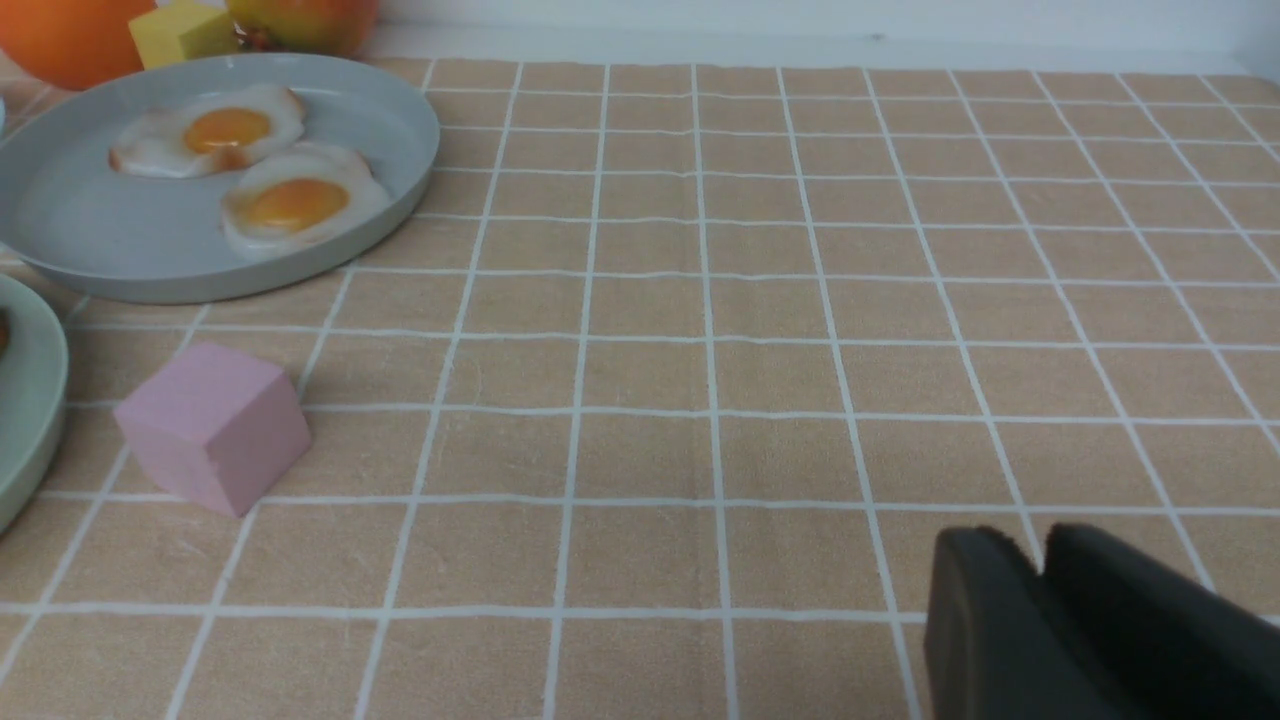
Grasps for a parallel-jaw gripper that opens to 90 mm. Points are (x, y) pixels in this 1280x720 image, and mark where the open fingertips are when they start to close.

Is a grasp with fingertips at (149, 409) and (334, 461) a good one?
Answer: Yes

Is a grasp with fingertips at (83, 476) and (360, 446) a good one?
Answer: Yes

